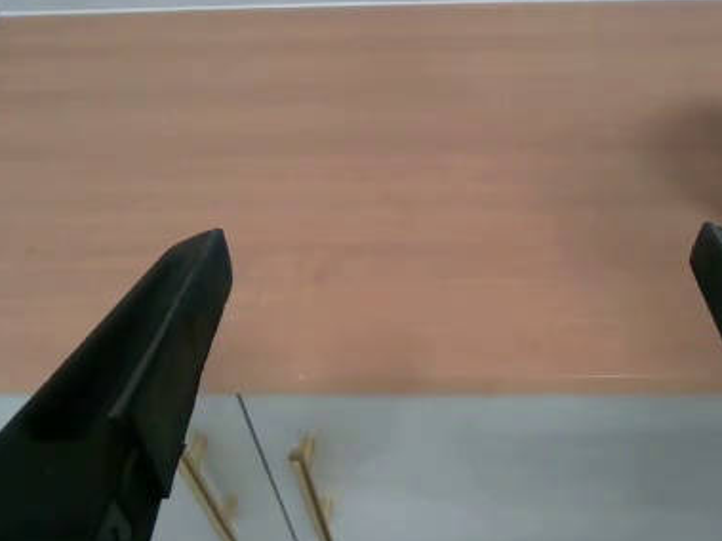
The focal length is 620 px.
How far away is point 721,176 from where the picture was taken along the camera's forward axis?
1.513ft

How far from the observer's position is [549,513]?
49.7 cm

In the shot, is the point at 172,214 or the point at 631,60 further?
the point at 631,60

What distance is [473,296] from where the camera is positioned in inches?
15.40

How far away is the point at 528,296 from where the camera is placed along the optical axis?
38.7cm

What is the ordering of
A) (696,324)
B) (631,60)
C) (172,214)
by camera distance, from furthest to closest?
(631,60) > (172,214) > (696,324)

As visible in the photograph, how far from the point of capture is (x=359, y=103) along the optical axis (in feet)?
1.913

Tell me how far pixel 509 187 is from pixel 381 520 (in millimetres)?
297

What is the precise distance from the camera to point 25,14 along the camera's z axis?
806 mm

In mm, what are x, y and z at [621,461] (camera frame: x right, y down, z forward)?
(188, 138, 424)

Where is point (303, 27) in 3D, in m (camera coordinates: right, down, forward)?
(-0.066, -0.285, 0.727)

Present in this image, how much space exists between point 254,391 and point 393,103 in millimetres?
331

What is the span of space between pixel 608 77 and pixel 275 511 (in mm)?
512

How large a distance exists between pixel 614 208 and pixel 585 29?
34.2 cm

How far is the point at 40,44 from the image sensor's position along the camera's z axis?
2.399ft

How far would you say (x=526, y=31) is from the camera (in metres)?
0.687

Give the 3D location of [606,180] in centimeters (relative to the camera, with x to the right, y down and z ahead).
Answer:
(19.4, -7.2, 46.9)

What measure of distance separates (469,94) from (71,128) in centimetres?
37.1

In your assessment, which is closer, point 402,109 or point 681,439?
point 681,439

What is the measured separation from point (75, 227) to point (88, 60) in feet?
1.007

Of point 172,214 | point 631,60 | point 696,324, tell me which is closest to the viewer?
point 696,324

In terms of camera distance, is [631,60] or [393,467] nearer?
[393,467]

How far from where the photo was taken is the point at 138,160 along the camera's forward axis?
536 mm
